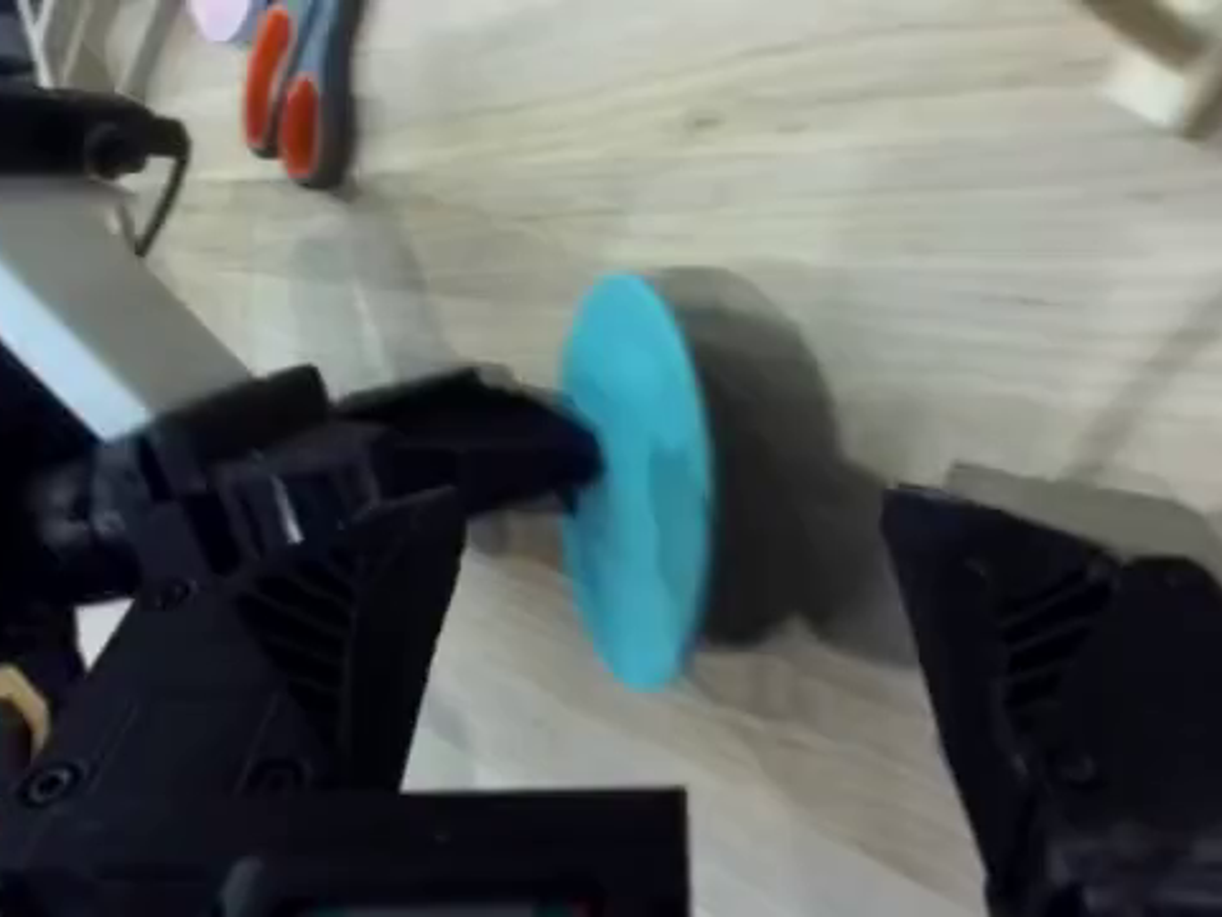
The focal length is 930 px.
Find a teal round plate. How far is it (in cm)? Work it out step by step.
Location: (640, 520)
Opposite edges: (635, 278), (641, 688)
Span in the image = sqrt((641 - 635)^2 + (688 - 278)^2) = 410 px
Real span ≈ 11.2 cm
Depth = focal length * real span / span in the image = 930 * 11.2 / 410 = 25.4 cm
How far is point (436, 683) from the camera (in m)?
0.386
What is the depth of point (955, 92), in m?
0.213
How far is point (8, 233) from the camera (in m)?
0.277
